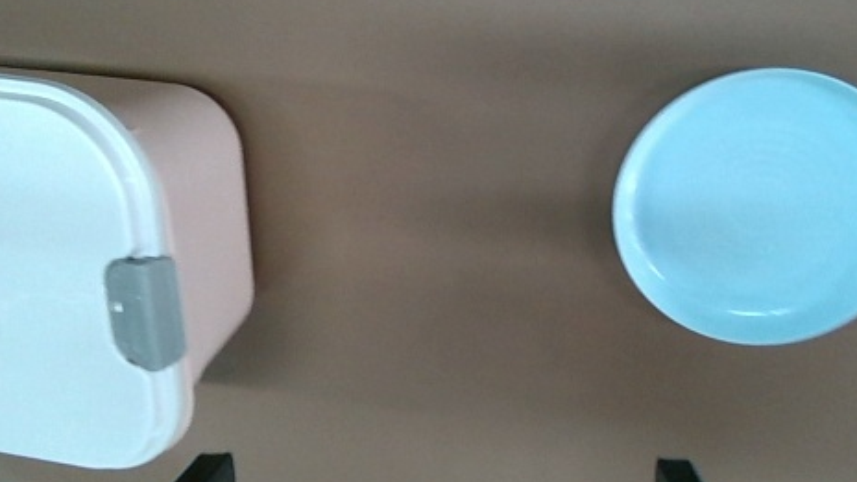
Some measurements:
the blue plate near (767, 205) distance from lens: 18.0 inches.
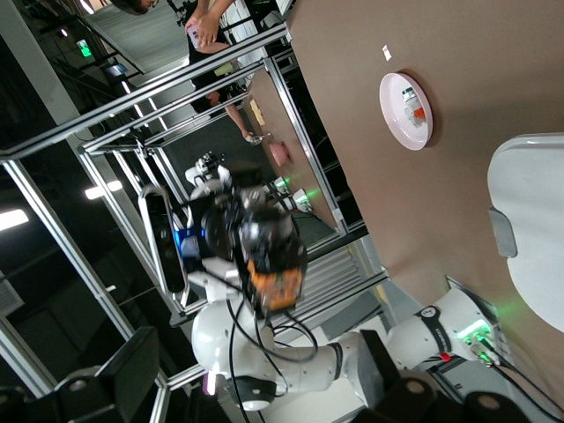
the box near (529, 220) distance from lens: 14.3 inches.
